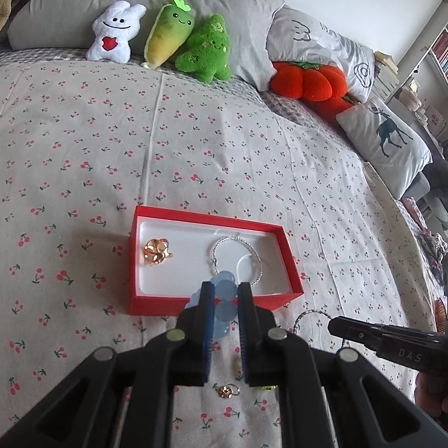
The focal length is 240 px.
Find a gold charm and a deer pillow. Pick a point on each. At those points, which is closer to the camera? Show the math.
Gold charm: pixel (157, 248), depth ≈ 21.3 cm
Deer pillow: pixel (397, 153), depth ≈ 67.1 cm
Compare the depths: 21.3 < 67.1
Answer: gold charm
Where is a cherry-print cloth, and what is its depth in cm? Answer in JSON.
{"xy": [46, 155], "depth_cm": 23.8}
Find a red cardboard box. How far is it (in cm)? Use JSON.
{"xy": [161, 289], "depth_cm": 19.9}
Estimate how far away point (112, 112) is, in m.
0.319
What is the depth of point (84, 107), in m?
0.294
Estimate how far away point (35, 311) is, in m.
0.155
